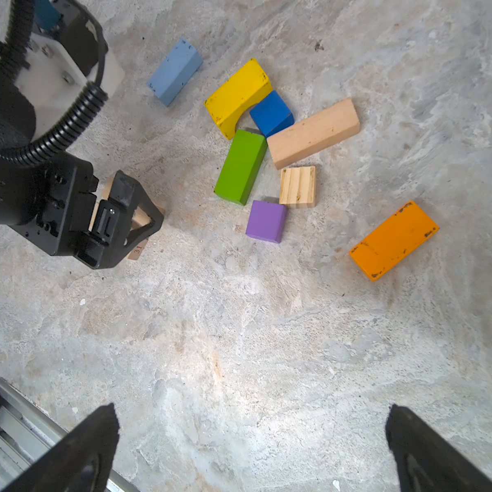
1. Toward the green bar @ (249, 144): must the orange bar @ (408, 229) shift left or right in the frame? Return JSON.
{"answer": "left"}
2. Toward the dark-blue cube @ (274, 118) in the image: is the orange bar @ (408, 229) moved up or down? Return JSON.
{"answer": "up"}
3. which way does the orange bar @ (408, 229) move in the image to get to the green bar @ (249, 144), up or down? Return JSON.
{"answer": "up"}
